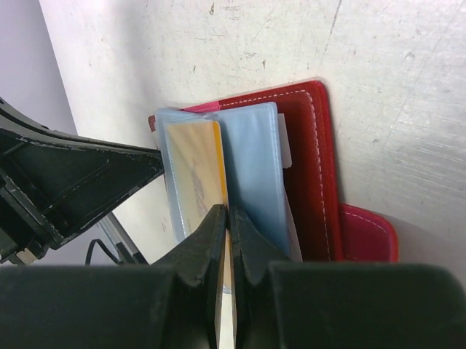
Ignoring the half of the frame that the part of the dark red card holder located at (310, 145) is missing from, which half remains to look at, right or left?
Right.

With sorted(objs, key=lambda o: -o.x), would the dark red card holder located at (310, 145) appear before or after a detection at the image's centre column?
Before.

